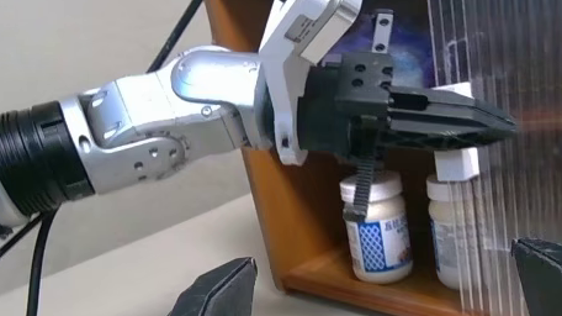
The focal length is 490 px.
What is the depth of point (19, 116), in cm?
24.6
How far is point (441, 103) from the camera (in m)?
0.269
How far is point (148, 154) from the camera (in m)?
0.257
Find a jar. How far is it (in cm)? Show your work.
Pixel: (380, 242)
Opposite edges: (348, 232), (407, 224)
Size in pixels = √((407 - 348)² + (232 - 224)²) = 60 px
True size ≈ 5.2 cm
Distance = focal length · true size / size in pixels = 490 · 5.2 / 60 = 42.5 cm
